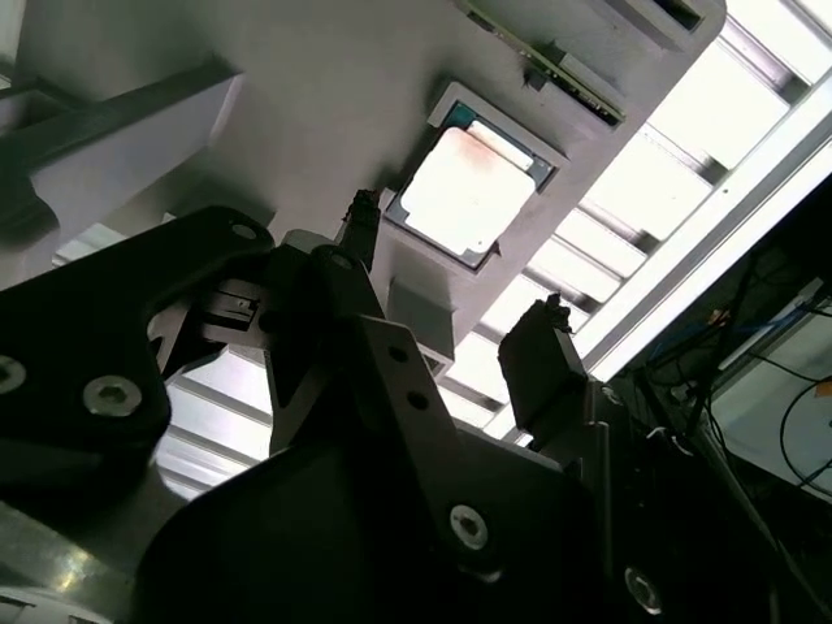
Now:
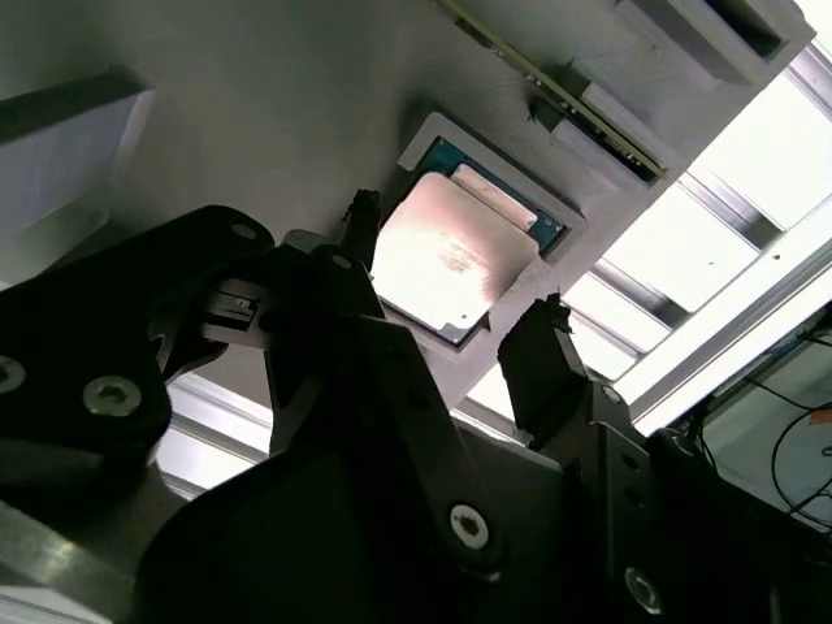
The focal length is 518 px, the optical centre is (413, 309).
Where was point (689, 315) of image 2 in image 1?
[661, 243]
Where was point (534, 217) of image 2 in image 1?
[531, 161]
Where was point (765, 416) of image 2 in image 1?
[771, 390]
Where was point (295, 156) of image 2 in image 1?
[347, 121]
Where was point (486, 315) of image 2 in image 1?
[496, 243]
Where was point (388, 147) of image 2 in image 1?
[417, 112]
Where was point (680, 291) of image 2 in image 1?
[651, 223]
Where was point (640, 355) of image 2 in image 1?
[623, 280]
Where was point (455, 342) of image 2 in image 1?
[473, 266]
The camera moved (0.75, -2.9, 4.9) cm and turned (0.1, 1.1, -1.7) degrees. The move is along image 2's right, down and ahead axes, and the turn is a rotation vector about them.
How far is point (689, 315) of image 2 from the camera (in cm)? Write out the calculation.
Match in image 1: (661, 243)
Lens distortion: small
Without the rotation = (661, 243) rotated by (-0.1, -1.1, 1.7) degrees = (651, 252)
Shift in y = 252 - 315 = -63 px
Pixels from centre = 252 - 309 = -57 px
Depth = (focal length * move down - pixels from centre * move ahead) / shift = (518 * (-2.9) - (-57) * 4.9) / (-63) = (-1502.2 - (-279.3)) / (-63) = -1222.9 / (-63) = 19.4 cm
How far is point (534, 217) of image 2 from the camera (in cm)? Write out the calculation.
Match in image 1: (531, 161)
Lens distortion: small
Without the rotation = (531, 161) rotated by (-0.1, -1.1, 1.7) degrees = (525, 166)
Shift in y = 166 - 217 = -51 px
Pixels from centre = 166 - 309 = -143 px
Depth = (focal length * move down - pixels from centre * move ahead) / shift = (518 * (-2.9) - (-143) * 4.9) / (-51) = (-1502.2 - (-700.7)) / (-51) = -801.5 / (-51) = 15.7 cm
